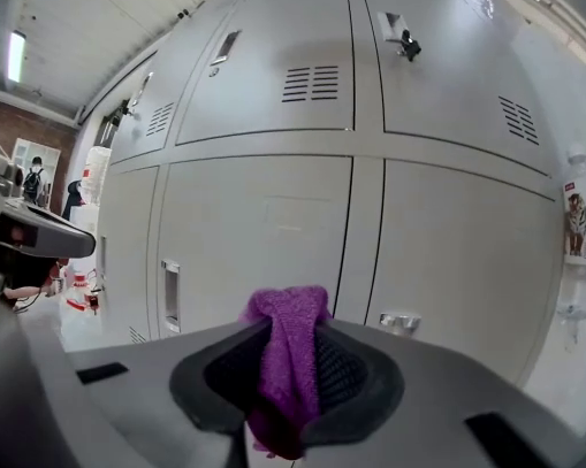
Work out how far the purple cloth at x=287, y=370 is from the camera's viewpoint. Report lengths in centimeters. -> Around 7.7 centimeters
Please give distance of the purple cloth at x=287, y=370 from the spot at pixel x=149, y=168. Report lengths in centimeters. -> Around 34.5 centimeters
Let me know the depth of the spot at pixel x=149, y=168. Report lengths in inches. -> Around 9.4 inches
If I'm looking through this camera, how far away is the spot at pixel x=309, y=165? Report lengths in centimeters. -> Around 16.7 centimeters
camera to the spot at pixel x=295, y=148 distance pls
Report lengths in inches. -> Around 6.7 inches
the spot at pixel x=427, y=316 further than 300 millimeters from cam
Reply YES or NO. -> NO
